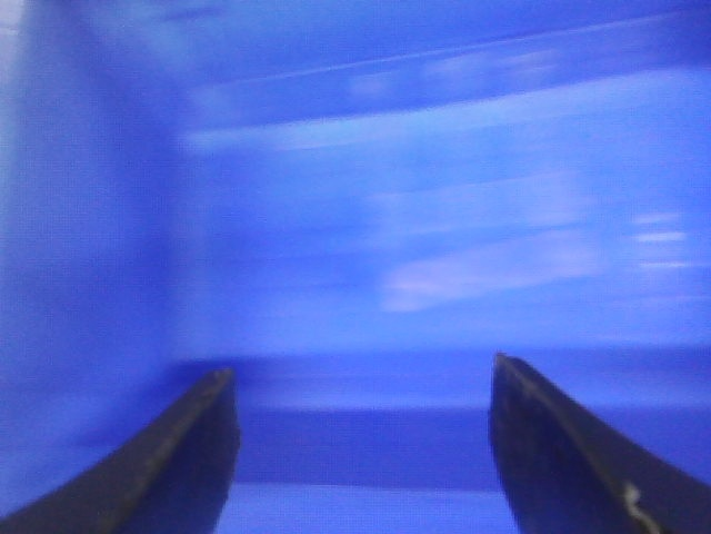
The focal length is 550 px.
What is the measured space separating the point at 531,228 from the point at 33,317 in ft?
0.942

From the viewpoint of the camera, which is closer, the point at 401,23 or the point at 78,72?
the point at 78,72

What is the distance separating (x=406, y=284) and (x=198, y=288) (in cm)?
15.0

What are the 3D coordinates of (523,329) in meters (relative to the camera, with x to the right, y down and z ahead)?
(0.106, 0.047, 0.340)

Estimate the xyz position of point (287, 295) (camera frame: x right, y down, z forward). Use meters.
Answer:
(-0.046, 0.029, 0.385)

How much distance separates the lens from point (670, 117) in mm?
349

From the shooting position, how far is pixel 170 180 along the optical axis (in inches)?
15.22

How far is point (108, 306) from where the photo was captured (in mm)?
314

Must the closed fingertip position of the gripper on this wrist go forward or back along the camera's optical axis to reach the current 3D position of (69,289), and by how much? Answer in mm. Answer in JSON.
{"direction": "forward", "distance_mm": 170}

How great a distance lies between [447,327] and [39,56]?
275 mm

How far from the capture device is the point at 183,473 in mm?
86

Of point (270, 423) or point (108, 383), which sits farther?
point (270, 423)

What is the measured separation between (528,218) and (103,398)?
0.906 ft

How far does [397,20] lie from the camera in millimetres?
371

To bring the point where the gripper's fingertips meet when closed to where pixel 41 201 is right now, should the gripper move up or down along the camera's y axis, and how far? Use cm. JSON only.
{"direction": "up", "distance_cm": 5.8}

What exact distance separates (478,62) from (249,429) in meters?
0.298

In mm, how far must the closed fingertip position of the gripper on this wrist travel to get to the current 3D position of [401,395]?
238

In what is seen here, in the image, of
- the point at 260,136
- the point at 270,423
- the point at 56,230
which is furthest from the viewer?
the point at 260,136

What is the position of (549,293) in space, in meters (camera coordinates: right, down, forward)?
(0.123, 0.024, 0.342)

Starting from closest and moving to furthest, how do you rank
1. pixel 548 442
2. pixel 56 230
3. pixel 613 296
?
1. pixel 548 442
2. pixel 56 230
3. pixel 613 296

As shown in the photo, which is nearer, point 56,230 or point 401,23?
point 56,230

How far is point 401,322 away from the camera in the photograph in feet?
1.183

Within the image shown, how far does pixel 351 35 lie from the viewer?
1.261 ft

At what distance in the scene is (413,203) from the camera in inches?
14.96

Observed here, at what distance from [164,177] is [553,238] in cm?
26.4

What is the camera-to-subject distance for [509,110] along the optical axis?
37.8cm

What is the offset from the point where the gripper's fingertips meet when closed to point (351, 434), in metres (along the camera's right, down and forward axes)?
(-0.003, 0.082, 0.230)
